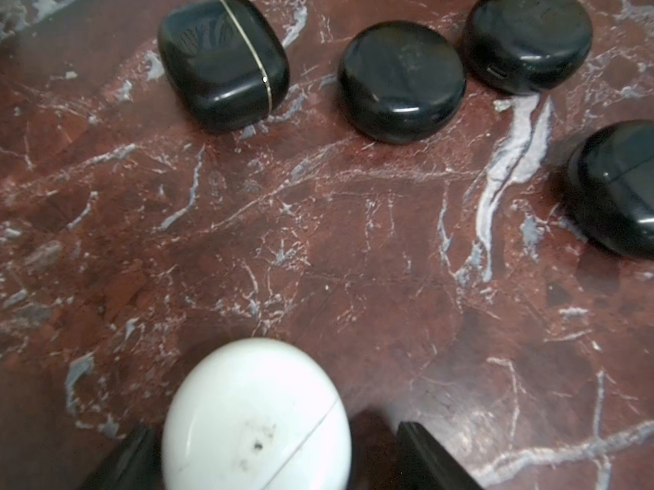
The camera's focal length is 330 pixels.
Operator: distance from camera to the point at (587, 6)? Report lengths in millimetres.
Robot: 191 mm.
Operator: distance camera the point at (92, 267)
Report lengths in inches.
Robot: 4.2 in.
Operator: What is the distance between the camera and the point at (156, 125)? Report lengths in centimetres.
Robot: 12.8 cm.
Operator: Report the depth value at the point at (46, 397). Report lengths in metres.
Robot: 0.090 m.
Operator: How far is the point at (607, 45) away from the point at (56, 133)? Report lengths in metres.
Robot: 0.253 m.
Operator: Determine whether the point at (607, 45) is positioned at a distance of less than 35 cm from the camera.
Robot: Yep.
